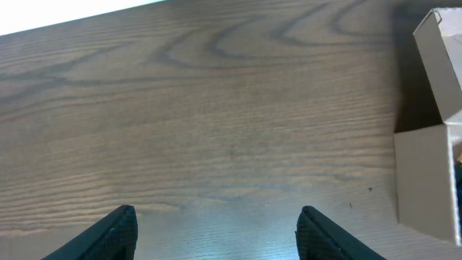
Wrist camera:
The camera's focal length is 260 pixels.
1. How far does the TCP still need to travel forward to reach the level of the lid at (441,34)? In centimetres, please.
About 26.7 cm
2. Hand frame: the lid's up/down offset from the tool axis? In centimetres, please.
Up 3.6 cm
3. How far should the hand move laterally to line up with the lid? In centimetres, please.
Right 28.0 cm
